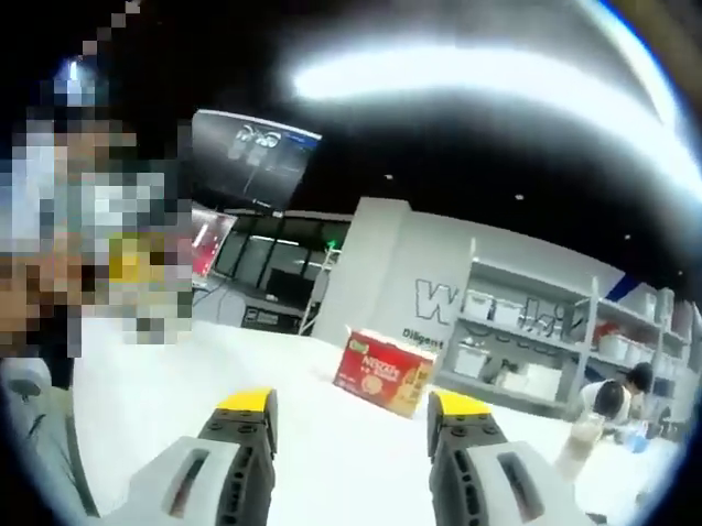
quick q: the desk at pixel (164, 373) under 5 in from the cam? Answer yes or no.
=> No.
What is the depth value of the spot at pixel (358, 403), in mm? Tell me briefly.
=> The spot at pixel (358, 403) appears at a camera distance of 507 mm.
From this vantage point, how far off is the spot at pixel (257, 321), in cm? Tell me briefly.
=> From the viewpoint of this photo, the spot at pixel (257, 321) is 230.7 cm away.
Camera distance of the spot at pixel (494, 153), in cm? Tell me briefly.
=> The camera is separated from the spot at pixel (494, 153) by 169.0 cm.
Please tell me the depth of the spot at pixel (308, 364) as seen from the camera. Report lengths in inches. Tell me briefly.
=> From the lens, the spot at pixel (308, 364) is about 27.5 in away.
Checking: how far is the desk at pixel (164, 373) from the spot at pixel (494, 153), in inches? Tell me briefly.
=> The desk at pixel (164, 373) and the spot at pixel (494, 153) are 97.5 in apart.
